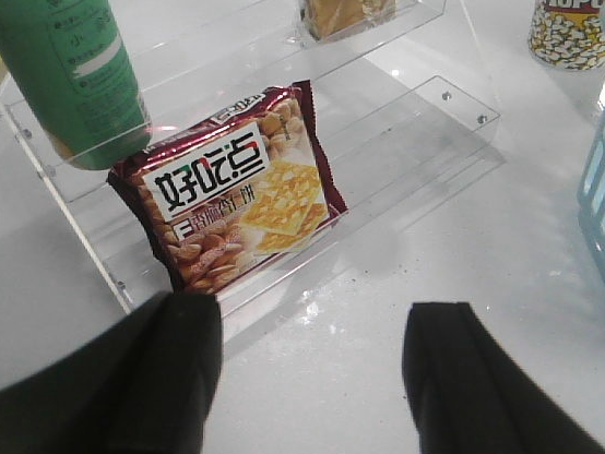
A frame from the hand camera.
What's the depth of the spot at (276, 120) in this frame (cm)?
35.6 cm
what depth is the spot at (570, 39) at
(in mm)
520 mm
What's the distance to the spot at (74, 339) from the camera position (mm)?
400 mm
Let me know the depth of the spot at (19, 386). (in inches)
3.1 in
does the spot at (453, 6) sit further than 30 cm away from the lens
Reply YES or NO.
YES
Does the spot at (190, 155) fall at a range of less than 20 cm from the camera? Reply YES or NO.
NO
